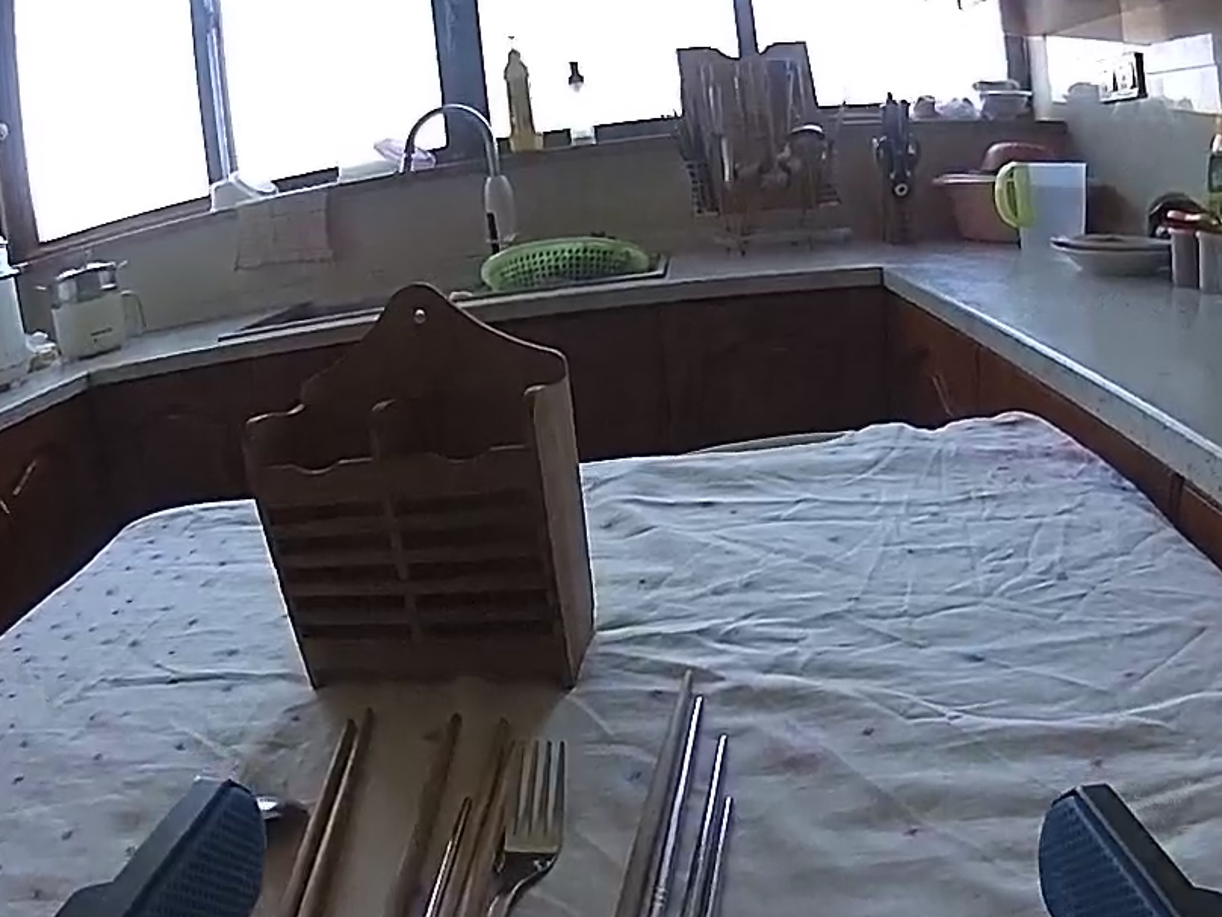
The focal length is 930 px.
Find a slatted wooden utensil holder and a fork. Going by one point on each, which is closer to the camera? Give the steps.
Slatted wooden utensil holder: at (419, 494), depth ≈ 40.5 cm
Fork: at (537, 820), depth ≈ 33.6 cm
Depths: 33.6 < 40.5
Answer: fork
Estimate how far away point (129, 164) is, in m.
2.051
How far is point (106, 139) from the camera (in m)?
2.026
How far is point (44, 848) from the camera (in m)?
0.324
